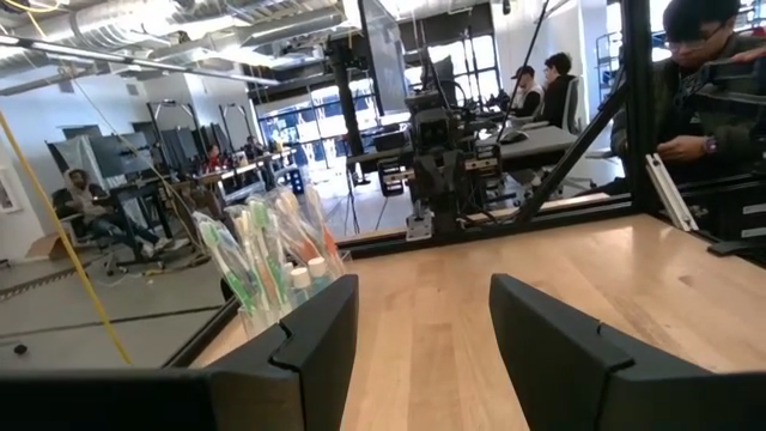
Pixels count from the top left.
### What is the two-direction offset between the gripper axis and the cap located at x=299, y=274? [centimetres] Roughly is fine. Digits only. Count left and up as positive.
12, -18

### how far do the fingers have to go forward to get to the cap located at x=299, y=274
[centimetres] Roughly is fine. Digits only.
34

